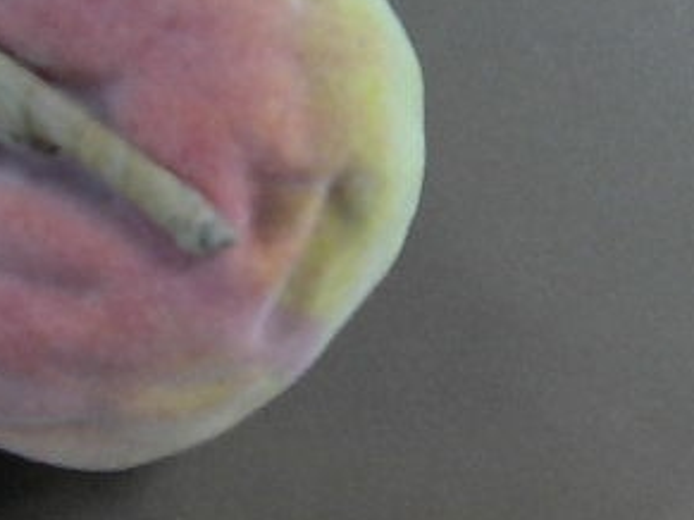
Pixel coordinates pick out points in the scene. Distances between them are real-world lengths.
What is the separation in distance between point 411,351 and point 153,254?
0.249 feet

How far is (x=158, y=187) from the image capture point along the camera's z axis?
119 millimetres

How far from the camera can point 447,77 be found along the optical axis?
0.619 ft

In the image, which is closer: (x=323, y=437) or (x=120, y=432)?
(x=120, y=432)

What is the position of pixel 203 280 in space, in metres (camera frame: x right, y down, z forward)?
(-0.016, 0.002, 0.122)

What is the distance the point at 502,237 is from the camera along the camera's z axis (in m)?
0.190

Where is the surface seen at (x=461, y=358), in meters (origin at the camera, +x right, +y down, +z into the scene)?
(0.020, 0.017, 0.189)

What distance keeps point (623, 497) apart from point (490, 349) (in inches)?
1.42

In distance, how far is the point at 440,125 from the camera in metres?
0.189

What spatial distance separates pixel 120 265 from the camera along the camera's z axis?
0.121 meters

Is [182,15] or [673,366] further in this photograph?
[673,366]

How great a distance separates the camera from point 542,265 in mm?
191

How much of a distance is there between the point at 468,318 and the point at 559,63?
4.7cm

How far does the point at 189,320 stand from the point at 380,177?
0.027 m

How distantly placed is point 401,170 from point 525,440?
7.8 cm

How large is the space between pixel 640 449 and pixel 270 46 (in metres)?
0.109

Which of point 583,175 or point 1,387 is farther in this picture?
point 583,175

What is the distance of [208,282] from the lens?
122mm

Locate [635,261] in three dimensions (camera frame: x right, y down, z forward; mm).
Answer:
(51, 0, 192)

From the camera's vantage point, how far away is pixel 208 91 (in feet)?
0.394

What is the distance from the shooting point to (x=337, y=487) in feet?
0.612
